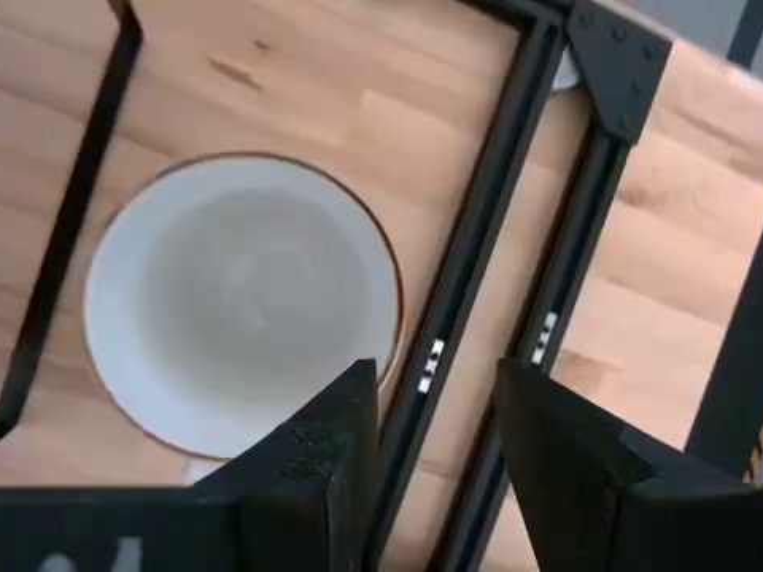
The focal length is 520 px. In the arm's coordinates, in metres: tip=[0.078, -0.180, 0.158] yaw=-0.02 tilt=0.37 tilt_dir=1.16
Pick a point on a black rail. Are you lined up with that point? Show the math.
Black rail: at (463, 280)
Where the gripper would land: (365, 319)
Error right in the image ≈ 0.052 m
Error up in the image ≈ 0.021 m
Image right, in the arm's axes = (cos(yaw), sin(yaw)) = (cos(-0.02), sin(-0.02)) = (1.000, -0.020)
Image up, in the arm's axes = (-sin(yaw), cos(yaw)) = (0.020, 1.000)
Move = error right * image right + error up * image up = 0.052 * (1.000, -0.020) + 0.021 * (0.020, 1.000) = (0.052, 0.020) m
Target = tip + move = (0.078, -0.180) + (0.052, 0.020) = (0.130, -0.160) m
Distance to move = sqrt(0.052^2 + 0.020^2) = 0.056 m
Lined up (within 0.02 m)? 0.056 >= 0.02, so no
